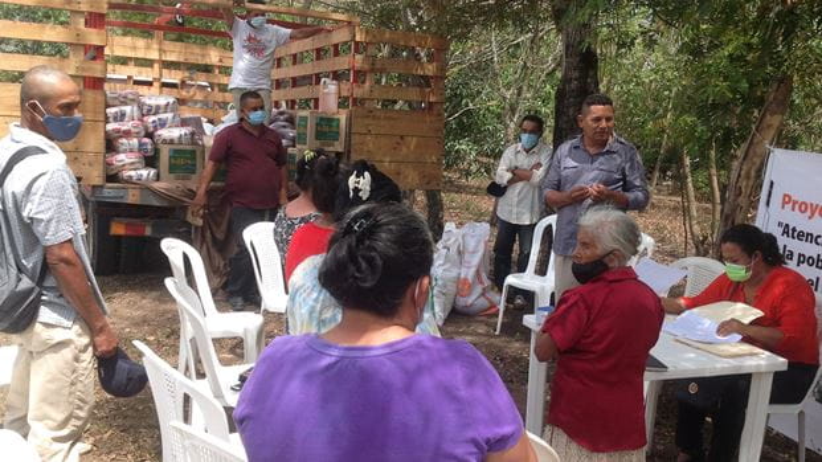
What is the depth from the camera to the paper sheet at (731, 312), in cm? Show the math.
Opposite edges: (690, 310), (763, 312)
Actual size across the view ~ 33.2 cm
Apparent size = sqrt((763 - 690)**2 + (312 - 310)**2) = 73 px
Focal length ~ 790 px
Depth = focal length * actual size / apparent size = 790 * 33.2 / 73 = 359.3 cm
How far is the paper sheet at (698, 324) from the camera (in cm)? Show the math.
Opposite edges: (675, 317), (737, 342)
Actual size across the view ~ 29.8 cm
Apparent size = sqrt((737 - 675)**2 + (342 - 317)**2) = 67 px
Depth = focal length * actual size / apparent size = 790 * 29.8 / 67 = 351.4 cm
